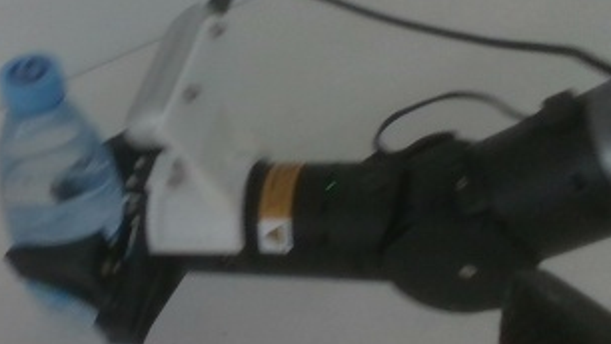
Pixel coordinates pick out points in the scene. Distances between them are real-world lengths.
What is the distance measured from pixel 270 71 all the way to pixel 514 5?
222 millimetres

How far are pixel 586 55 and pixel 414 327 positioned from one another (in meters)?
0.290

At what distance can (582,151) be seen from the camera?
1.157 feet

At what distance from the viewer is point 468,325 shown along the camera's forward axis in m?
0.557

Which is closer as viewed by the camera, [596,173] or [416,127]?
[596,173]

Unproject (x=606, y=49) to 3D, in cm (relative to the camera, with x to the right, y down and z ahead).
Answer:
(23.5, -9.8, 74.8)

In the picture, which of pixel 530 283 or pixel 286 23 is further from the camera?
pixel 286 23

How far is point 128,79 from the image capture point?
0.721 meters

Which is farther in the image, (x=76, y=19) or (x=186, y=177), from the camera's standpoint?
(x=76, y=19)

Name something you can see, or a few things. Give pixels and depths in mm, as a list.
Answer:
- bottle [52, 173]: 425 mm

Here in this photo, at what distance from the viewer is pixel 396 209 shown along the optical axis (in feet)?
1.302

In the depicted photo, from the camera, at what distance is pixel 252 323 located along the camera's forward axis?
0.551 metres

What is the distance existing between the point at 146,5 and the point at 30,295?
0.271m

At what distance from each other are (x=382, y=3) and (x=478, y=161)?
17.19 inches

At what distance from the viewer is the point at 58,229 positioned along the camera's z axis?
0.442 meters

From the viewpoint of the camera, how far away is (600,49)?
74.7 cm

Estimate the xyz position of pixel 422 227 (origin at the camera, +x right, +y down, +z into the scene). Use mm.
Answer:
(48, 23, 390)

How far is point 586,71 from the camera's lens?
2.395 ft
